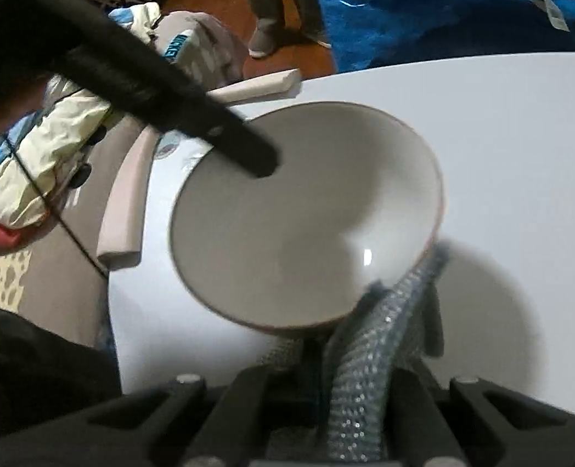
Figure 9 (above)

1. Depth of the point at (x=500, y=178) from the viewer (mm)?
About 220 millimeters.
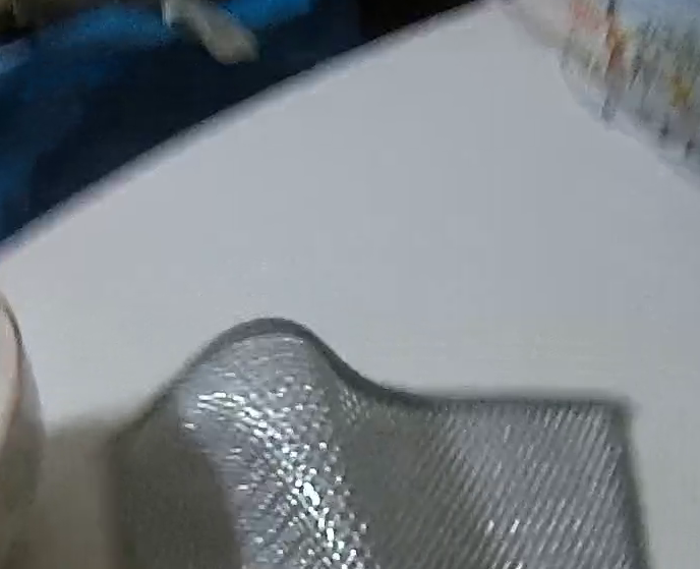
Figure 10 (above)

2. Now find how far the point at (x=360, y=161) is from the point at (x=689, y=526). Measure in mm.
About 200 millimeters.
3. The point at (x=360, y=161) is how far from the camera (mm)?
About 322 millimeters.
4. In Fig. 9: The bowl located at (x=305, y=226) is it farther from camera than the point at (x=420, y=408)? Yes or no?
Yes.
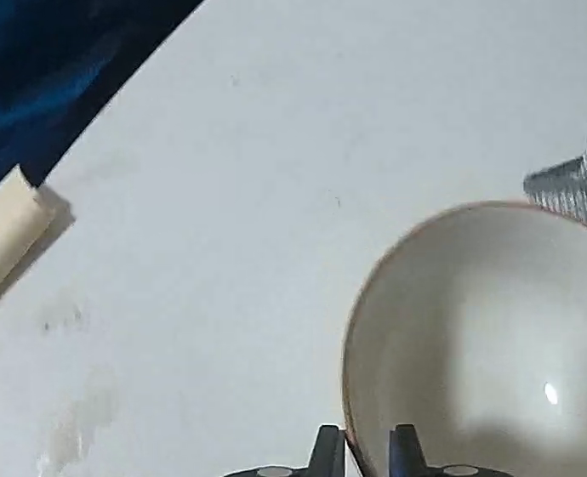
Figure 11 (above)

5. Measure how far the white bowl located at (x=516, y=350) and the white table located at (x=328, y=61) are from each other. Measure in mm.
About 161 millimeters.
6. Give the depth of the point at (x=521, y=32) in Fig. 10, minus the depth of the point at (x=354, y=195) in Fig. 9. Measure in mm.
213 millimeters.
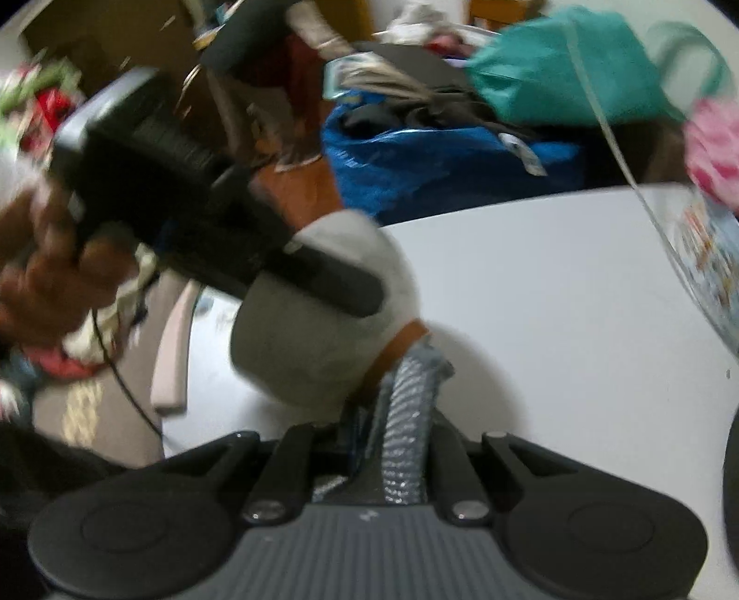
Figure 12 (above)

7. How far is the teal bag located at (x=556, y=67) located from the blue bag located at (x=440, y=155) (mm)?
About 216 millimeters.
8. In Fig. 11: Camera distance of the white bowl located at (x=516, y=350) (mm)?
About 188 millimeters.
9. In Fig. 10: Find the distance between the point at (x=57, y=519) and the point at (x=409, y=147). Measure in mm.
About 206 millimeters.
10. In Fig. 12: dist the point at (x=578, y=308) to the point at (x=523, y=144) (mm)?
About 231 millimeters.
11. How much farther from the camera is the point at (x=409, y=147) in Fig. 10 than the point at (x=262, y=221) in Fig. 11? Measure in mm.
83 millimeters.
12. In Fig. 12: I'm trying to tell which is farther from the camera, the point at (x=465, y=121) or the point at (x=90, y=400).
The point at (x=90, y=400).
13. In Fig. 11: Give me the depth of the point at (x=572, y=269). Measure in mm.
About 179 millimeters.
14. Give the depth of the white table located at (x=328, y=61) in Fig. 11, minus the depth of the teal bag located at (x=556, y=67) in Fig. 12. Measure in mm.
-44 millimeters.
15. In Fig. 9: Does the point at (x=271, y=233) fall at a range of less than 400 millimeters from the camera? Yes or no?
Yes.
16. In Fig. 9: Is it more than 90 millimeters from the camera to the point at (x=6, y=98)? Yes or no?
Yes.
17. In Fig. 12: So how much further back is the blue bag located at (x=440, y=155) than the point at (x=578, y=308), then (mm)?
About 162 millimeters.
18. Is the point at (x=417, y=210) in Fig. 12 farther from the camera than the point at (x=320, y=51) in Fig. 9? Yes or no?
No.
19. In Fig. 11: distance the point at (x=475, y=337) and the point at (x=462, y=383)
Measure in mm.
About 15 millimeters.
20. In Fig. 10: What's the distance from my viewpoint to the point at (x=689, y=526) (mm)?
About 184 millimeters.
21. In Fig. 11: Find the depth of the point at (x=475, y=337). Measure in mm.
About 189 millimeters.
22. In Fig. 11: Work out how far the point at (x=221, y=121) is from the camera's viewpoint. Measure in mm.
About 260 millimeters.
